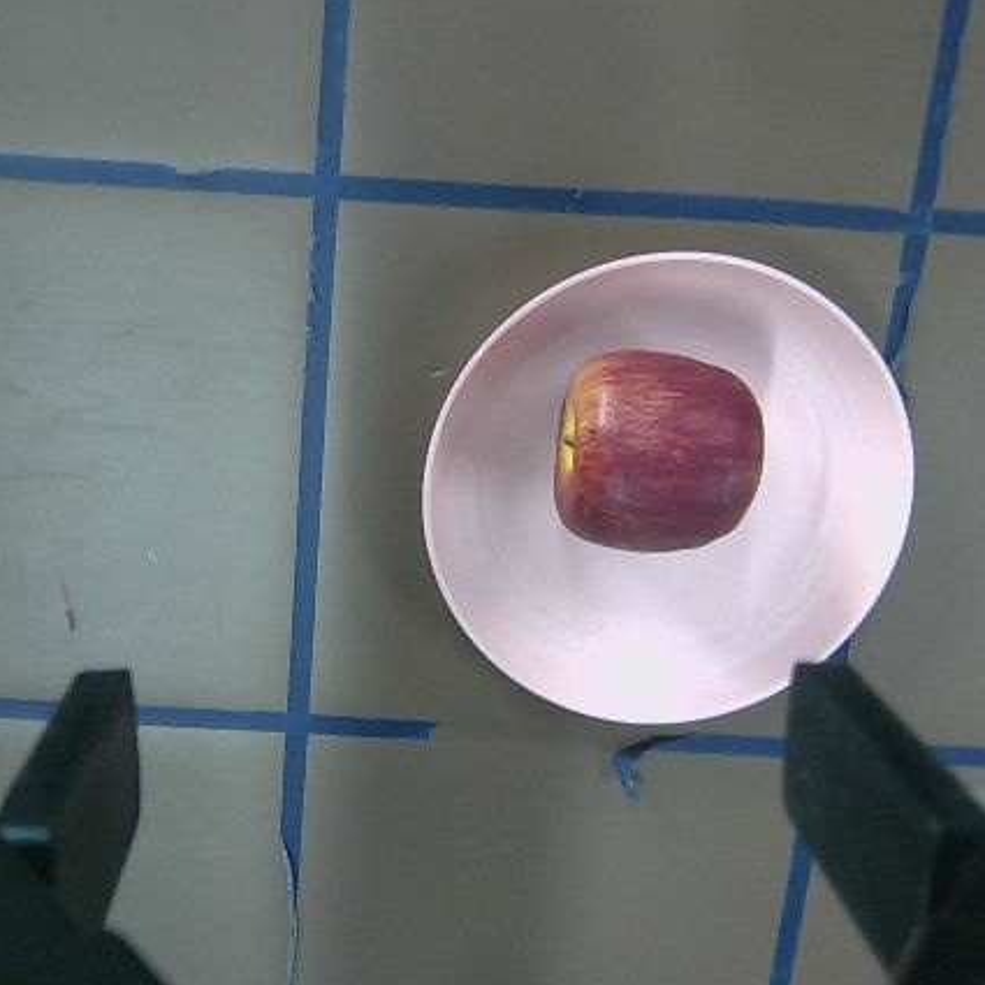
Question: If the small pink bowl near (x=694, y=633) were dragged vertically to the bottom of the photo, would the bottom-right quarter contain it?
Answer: yes

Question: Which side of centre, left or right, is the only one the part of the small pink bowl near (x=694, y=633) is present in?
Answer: right

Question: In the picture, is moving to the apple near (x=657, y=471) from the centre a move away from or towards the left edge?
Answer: away from

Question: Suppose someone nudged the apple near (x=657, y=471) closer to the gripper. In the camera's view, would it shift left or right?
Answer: left

